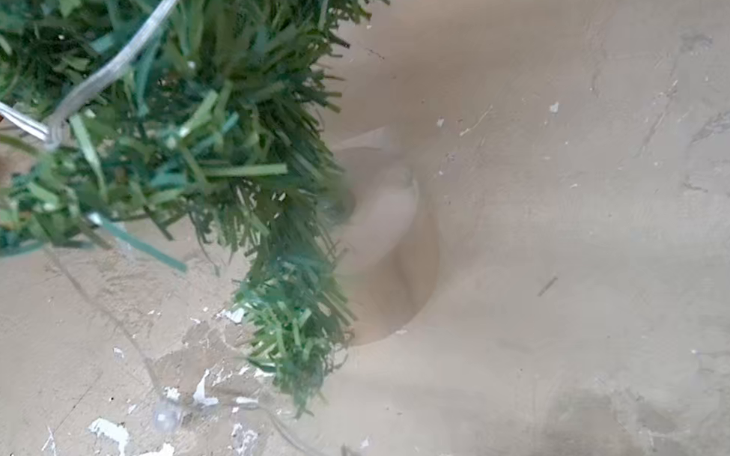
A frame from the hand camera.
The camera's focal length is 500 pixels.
- Please report the distance between the lens and the point at (81, 338).
A) 13.4 in
B) 7.2 in
- A
- Please report the distance between the lens and the point at (350, 419).
A) 2.4 in
B) 1.2 in
C) 9.5 in
D) 4.8 in
- C
- Please report the distance between the lens and the point at (120, 282).
A) 3.5 in
B) 14.4 in
C) 7.1 in
D) 29.4 in
- B
- Please report the distance between the lens and the point at (668, 89).
A) 24.7 in
B) 47.6 in
C) 91.9 in
D) 12.8 in
- D
- Please report the distance between the lens and the point at (710, 404).
A) 36.2 in
B) 17.1 in
C) 8.1 in
D) 3.8 in
- C
